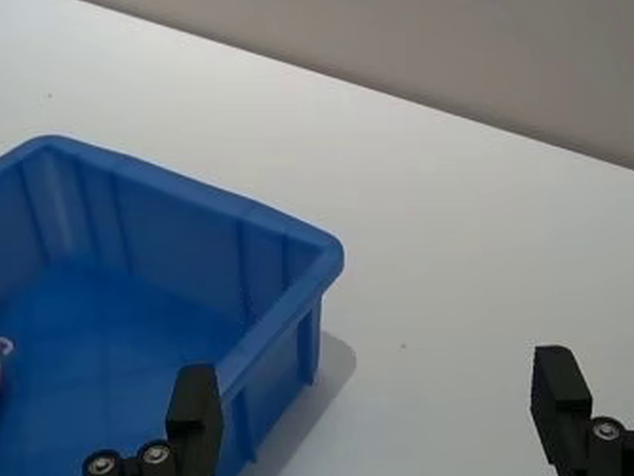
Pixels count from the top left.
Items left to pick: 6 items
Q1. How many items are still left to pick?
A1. 6 items left

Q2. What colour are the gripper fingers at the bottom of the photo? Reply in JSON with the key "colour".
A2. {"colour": "black"}

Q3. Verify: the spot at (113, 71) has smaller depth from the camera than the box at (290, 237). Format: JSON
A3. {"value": false}

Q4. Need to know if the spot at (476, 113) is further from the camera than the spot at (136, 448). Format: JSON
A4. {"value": true}

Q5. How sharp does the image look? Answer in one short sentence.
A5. The image is a little soft and lacks fine detail.

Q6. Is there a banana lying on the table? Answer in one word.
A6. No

